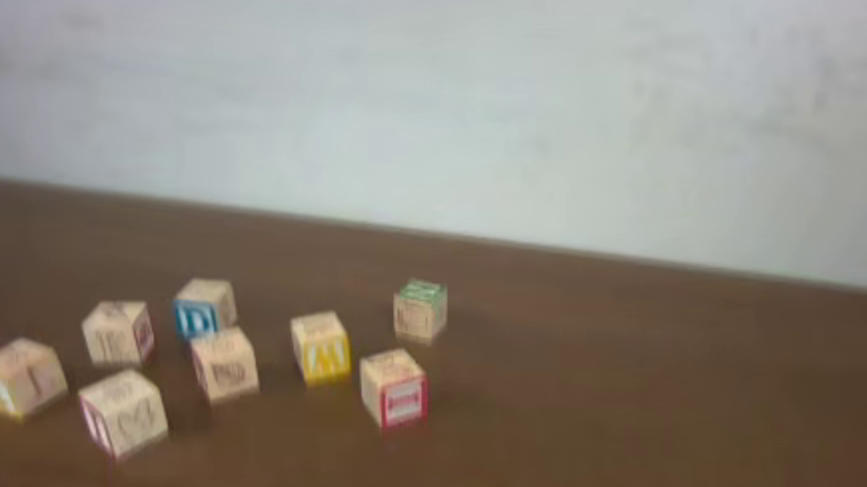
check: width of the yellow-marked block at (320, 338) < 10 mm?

No

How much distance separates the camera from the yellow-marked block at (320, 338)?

Looks like 411 mm.

